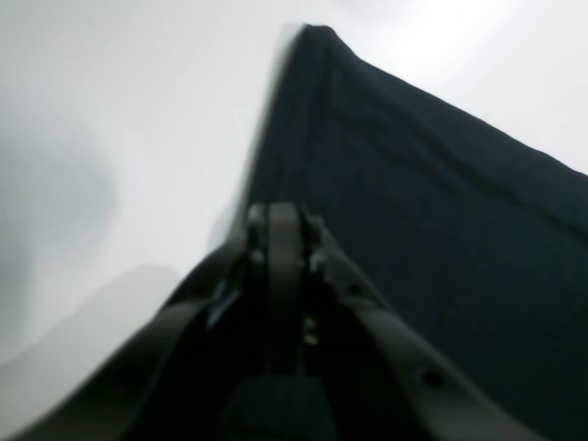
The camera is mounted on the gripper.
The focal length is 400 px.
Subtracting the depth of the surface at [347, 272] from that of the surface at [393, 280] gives 10.2 centimeters.
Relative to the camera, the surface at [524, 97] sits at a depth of 25.9 centimeters.
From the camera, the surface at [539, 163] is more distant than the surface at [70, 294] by 9.7 centimeters.
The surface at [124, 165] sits 17.1 centimeters from the camera.
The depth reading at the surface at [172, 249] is 16.7 centimeters.
